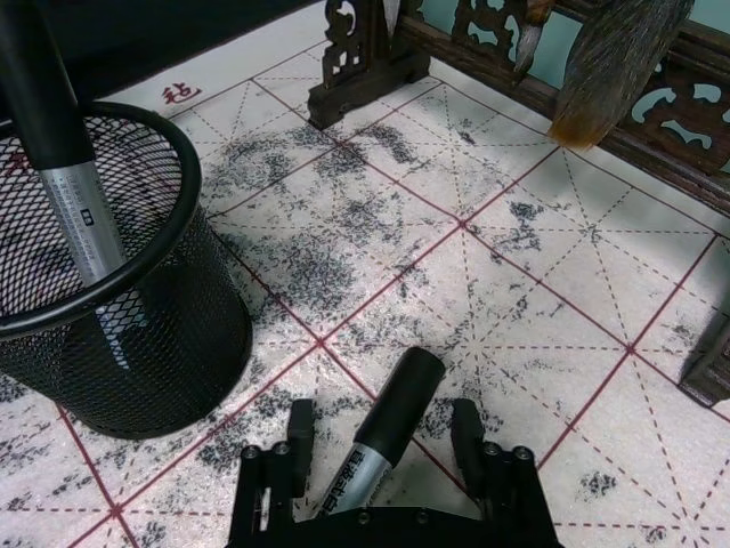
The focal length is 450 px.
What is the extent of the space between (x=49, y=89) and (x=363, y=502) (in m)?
0.161

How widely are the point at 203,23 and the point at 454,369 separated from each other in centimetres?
35.1

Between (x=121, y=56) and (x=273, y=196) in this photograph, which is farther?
(x=121, y=56)

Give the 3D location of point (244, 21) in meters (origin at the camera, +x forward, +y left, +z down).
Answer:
(0.371, 0.098, -0.211)

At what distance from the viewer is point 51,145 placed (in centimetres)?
12.6

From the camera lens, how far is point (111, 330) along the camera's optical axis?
0.122 m

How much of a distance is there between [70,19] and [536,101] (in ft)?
1.289

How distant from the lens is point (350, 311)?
21.4cm

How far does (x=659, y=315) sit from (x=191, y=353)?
0.686ft

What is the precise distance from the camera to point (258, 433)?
0.181 meters

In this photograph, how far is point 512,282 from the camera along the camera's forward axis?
0.222 m

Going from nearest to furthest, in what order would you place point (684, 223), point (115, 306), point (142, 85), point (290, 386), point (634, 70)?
point (115, 306)
point (634, 70)
point (290, 386)
point (684, 223)
point (142, 85)

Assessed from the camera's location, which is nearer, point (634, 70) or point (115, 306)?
point (115, 306)

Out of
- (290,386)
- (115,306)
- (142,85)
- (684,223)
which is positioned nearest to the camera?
(115,306)

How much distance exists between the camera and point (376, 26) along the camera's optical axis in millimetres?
263

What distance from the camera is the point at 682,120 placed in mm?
178

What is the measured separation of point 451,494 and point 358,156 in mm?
192

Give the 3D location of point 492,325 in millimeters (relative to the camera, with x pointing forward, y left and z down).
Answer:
(209, -60, 24)

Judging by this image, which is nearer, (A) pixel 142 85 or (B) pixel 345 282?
(B) pixel 345 282

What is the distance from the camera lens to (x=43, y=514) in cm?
16.4

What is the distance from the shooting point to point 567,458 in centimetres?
17.5

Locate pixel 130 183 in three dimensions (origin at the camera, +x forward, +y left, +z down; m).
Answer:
(0.176, 0.091, -0.036)

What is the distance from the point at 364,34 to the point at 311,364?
0.198 m
